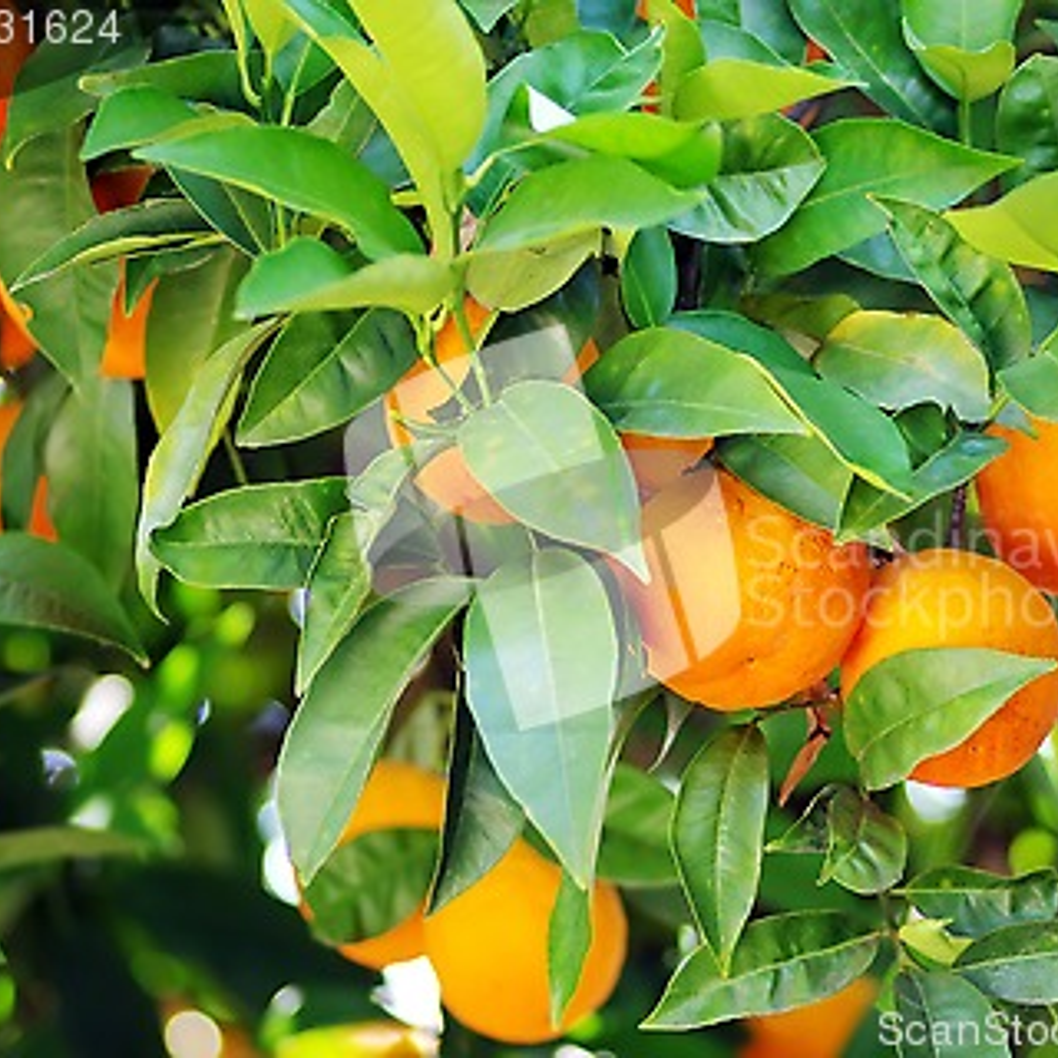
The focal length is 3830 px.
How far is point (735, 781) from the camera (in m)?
1.178
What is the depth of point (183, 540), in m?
1.084
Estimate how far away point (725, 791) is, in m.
1.175
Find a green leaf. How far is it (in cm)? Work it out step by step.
Location: (547, 695)
Opposite edges: (530, 557), (576, 884)
Size in pixels = √((576 − 530)² + (884 − 557)²) = 330 px
True size ≈ 8.9 cm
Distance from the camera = focal length × true size ÷ size in pixels = 3830 × 8.9 ÷ 330 = 103.3 cm
